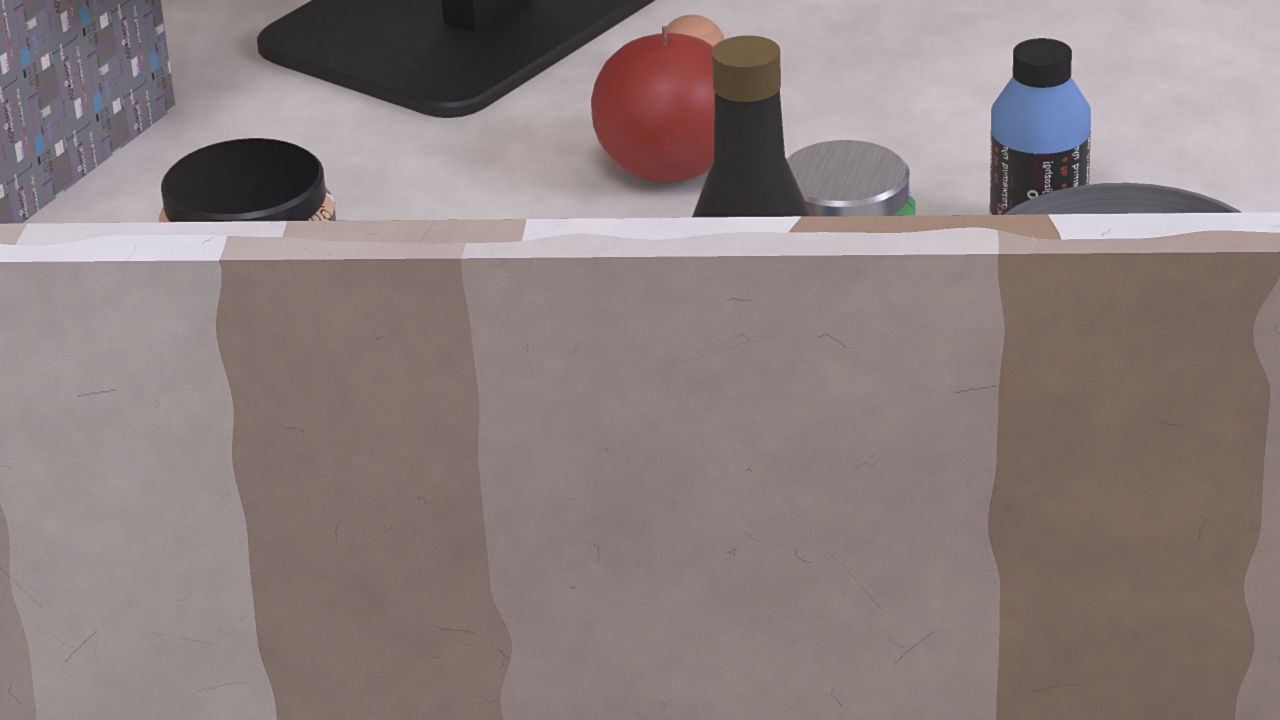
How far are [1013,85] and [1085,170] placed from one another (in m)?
0.060

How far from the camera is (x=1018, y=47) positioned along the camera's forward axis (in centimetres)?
167.8

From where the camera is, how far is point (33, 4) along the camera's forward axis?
5.781ft

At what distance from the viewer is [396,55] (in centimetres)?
192.5

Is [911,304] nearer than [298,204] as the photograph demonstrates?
Yes

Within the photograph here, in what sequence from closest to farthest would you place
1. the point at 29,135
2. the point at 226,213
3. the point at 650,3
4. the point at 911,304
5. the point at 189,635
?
the point at 911,304 < the point at 189,635 < the point at 226,213 < the point at 29,135 < the point at 650,3

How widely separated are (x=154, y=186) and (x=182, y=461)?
3.121 feet

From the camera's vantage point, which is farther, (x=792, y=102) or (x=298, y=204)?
(x=792, y=102)

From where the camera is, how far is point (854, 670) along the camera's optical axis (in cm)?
91.9

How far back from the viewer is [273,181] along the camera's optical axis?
1.538 meters

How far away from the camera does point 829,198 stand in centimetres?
157.5

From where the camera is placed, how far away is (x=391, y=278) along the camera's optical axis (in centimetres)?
85.9

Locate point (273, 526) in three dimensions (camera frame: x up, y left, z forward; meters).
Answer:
(-0.046, 0.101, 0.905)

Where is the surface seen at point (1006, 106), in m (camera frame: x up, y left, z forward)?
(0.130, -0.188, 1.680)

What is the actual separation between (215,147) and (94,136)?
0.952 ft

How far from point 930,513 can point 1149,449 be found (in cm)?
6.2

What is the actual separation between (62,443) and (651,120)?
0.890 m

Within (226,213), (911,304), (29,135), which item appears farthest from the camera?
(29,135)

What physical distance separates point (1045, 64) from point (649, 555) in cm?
81.2

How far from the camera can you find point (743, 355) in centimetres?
86.5

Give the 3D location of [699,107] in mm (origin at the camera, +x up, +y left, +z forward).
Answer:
(135, -32, 1757)

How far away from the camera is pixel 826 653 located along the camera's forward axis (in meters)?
0.917
